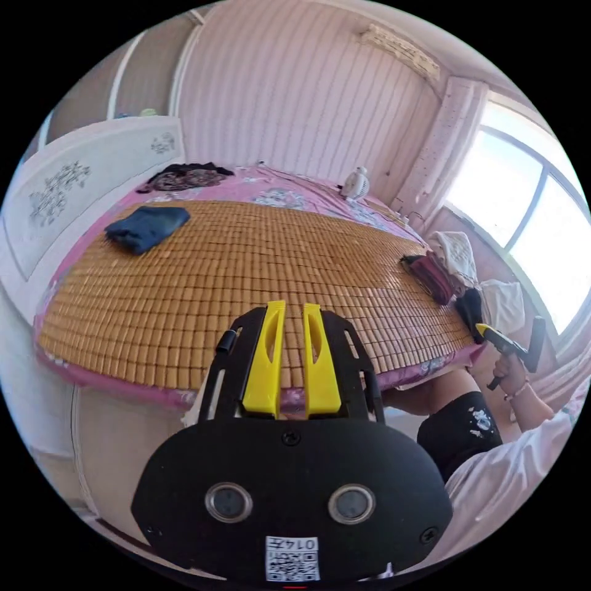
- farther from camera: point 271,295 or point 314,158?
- point 314,158
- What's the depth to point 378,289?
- 0.514 m
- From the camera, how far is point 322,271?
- 0.498 m
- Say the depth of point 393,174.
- 1.483 m
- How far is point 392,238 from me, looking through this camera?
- 0.880 m
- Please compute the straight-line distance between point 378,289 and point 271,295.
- 0.340 m
